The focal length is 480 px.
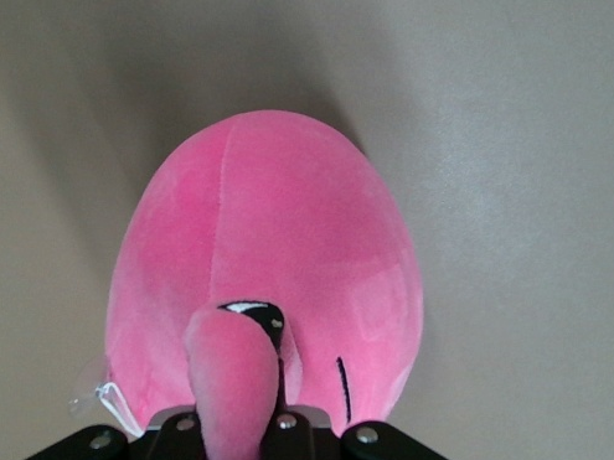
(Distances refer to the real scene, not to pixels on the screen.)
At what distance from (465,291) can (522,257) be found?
4.2 cm

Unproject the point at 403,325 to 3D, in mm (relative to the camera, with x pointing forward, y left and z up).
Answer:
(222, -43, -43)

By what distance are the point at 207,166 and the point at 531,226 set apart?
210 millimetres

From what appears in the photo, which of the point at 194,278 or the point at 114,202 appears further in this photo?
the point at 114,202

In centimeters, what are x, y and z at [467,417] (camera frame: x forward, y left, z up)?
(34.6, -11.1, -13.1)

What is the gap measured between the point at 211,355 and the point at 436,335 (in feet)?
0.775

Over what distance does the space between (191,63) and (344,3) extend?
10.6cm

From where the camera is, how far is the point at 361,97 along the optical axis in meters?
0.303

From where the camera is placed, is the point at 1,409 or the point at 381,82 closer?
the point at 381,82

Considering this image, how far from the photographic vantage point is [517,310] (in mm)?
322

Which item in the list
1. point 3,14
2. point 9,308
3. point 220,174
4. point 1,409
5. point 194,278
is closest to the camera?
point 194,278

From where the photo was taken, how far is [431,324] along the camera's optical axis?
1.092 feet

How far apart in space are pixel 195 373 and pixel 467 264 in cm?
23.3

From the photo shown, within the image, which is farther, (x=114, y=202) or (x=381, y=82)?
(x=114, y=202)

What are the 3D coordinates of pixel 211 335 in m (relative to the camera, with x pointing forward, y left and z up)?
(0.137, 0.027, -0.030)

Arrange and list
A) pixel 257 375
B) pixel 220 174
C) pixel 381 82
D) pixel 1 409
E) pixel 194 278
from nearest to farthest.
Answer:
pixel 257 375
pixel 194 278
pixel 220 174
pixel 381 82
pixel 1 409

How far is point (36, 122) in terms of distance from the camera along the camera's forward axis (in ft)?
1.115

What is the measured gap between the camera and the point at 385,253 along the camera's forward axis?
0.213m

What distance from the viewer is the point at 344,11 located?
0.957 ft

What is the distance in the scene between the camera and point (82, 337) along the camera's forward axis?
0.380 m

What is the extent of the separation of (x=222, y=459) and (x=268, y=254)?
8.6 cm

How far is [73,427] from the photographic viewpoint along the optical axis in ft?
1.323

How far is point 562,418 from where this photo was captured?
33.6cm
